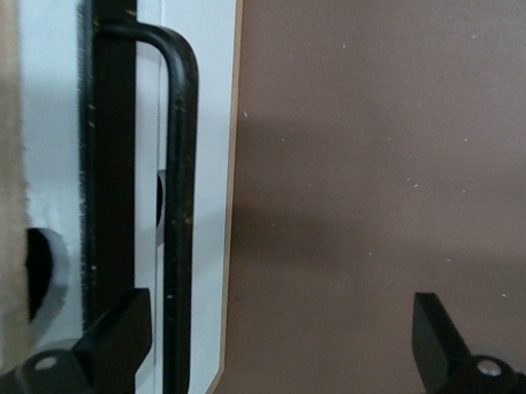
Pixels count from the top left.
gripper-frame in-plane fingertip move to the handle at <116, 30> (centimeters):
left 6.2, then up 10.6
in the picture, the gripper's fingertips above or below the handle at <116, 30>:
below
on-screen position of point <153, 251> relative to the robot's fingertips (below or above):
above
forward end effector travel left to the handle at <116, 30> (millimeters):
10
